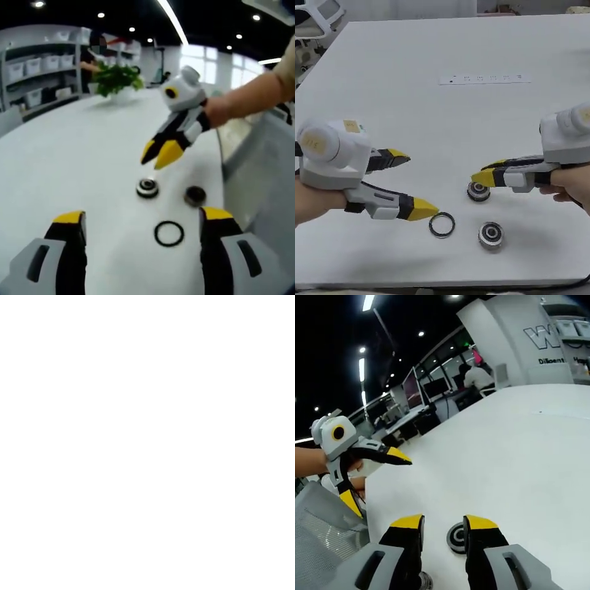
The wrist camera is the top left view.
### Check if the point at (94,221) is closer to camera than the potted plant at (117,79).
Yes

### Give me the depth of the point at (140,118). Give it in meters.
Roughly 0.600 m

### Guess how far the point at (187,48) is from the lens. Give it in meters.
Roughly 3.728 m

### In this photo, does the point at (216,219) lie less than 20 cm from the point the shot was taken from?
Yes

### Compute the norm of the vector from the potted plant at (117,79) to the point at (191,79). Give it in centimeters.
Roughly 65.0 cm

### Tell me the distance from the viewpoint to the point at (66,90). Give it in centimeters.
Roughly 198.3 cm

